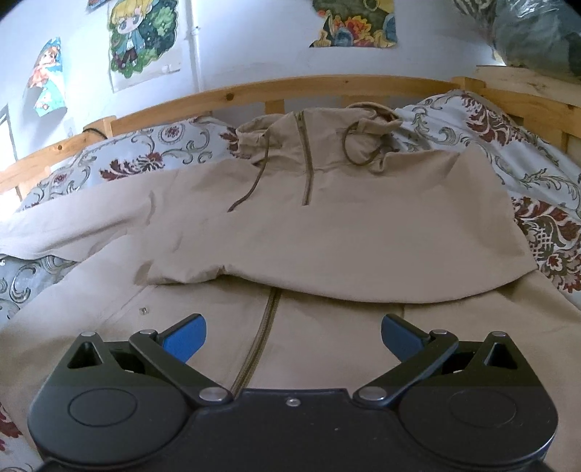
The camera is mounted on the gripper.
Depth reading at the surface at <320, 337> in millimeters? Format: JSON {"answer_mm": 191}
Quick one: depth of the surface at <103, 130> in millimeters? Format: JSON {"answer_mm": 586}
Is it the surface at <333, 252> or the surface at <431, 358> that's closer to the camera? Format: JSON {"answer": "surface at <431, 358>"}
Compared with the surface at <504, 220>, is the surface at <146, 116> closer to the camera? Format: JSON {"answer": false}
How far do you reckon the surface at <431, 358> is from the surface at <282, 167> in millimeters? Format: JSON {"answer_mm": 396}
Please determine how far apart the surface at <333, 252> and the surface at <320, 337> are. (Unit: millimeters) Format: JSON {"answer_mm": 111}
